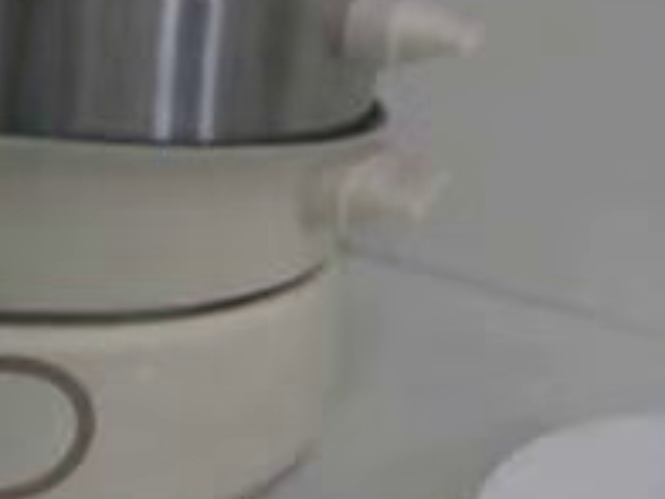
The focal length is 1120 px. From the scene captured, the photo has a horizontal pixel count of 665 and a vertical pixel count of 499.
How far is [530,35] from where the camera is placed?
0.698m

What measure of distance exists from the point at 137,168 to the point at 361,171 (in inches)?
3.75

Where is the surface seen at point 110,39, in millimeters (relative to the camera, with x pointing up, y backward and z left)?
(61, -336, 64)

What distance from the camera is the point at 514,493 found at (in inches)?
16.98

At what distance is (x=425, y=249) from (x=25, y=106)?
0.448 meters

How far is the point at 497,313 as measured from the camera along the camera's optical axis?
27.30 inches

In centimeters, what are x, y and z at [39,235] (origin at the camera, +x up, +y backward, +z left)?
(0.4, -34.6, 8.7)

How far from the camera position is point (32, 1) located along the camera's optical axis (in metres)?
0.326

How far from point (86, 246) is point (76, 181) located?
2.2 cm

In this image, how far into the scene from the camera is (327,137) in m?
0.399

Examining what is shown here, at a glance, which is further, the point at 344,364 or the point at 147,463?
the point at 344,364

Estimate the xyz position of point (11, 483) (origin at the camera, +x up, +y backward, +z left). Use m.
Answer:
(-0.075, -0.366, 0.101)

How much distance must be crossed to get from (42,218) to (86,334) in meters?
0.042

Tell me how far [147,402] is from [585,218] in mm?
404

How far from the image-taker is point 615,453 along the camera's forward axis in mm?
481

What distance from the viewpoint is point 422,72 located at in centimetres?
73.0

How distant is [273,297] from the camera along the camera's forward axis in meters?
0.409

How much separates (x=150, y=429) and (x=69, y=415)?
1.14 inches

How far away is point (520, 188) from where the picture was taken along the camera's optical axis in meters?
0.719
